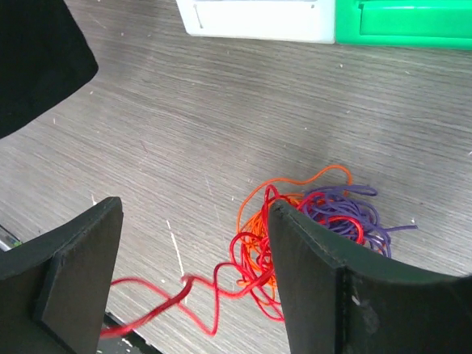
- Along the image's horizontal axis, which side of the green bin at (443, 14) do the jaws fall on?
- Left.
- To place the green bin at (443, 14) at the white bin at (257, 16), which direction across the image would it travel, left or right?
- Left.
